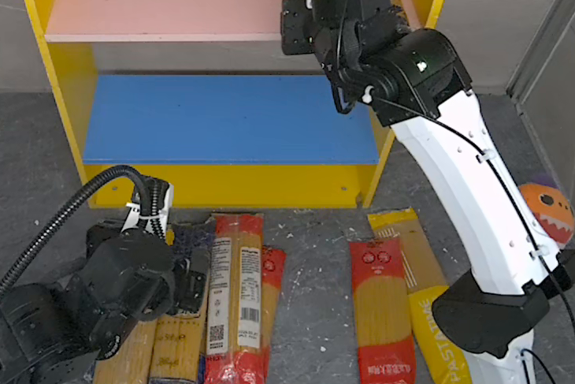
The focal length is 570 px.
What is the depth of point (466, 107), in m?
0.497
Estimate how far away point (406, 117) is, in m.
0.497
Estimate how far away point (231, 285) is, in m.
0.894
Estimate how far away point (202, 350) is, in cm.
84.1
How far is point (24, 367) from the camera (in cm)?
44.6
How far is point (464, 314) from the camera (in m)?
0.547
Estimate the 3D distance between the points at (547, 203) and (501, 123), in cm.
29.5
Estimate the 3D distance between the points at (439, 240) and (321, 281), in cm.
22.8
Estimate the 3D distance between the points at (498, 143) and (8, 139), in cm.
98.8
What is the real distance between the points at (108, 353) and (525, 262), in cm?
37.7
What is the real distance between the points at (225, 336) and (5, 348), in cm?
43.5
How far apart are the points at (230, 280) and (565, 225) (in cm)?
55.1
